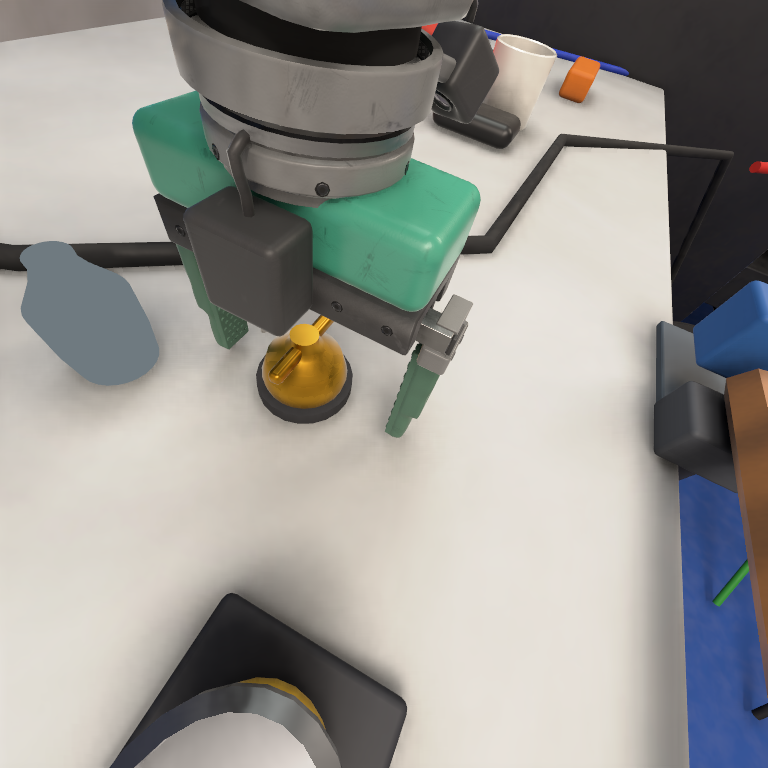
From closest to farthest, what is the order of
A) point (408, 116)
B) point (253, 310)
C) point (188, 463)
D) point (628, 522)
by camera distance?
point (408, 116), point (253, 310), point (188, 463), point (628, 522)

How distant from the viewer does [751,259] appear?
3.381ft

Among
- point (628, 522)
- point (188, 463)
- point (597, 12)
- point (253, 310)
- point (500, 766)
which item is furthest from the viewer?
point (597, 12)

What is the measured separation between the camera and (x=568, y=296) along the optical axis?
336 millimetres

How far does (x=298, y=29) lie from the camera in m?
0.074

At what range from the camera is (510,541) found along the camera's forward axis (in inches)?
7.83

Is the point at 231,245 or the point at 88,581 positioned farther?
the point at 88,581

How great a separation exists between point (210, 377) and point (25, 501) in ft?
0.337

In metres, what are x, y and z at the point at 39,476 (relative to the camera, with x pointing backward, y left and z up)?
(-0.179, 0.173, -0.046)

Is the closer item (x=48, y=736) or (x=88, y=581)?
(x=48, y=736)

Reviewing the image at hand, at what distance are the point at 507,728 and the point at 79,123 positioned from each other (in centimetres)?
59.2

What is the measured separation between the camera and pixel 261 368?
22.4cm

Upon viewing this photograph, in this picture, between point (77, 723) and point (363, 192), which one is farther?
point (77, 723)

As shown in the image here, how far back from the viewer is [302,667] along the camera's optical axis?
0.473 feet

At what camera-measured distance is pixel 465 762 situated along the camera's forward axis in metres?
0.146

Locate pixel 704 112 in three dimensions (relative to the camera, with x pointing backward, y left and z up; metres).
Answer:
(-0.870, -0.781, 0.662)

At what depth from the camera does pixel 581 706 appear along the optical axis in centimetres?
16.2

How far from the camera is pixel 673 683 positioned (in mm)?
173

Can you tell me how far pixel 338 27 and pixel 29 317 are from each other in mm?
195

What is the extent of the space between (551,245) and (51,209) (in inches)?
18.00

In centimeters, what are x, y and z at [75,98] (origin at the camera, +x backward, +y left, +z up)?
(-39.2, 33.9, 31.4)

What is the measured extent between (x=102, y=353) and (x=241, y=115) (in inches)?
6.31

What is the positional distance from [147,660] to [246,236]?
0.173 m
